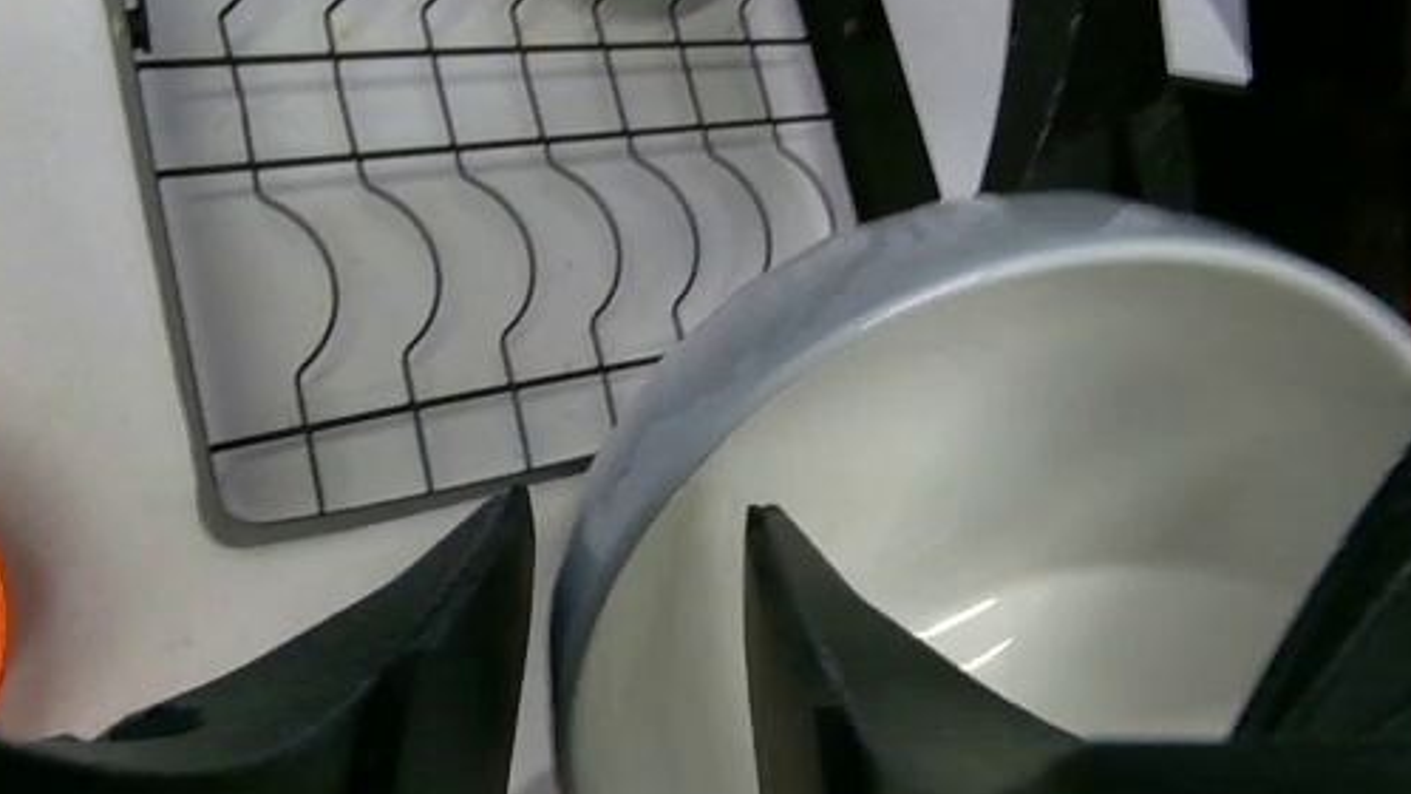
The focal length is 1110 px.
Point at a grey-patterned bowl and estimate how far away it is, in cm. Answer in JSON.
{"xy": [1097, 415], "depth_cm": 14.0}
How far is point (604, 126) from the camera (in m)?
0.433
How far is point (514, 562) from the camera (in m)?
0.133
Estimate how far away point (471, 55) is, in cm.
41.3
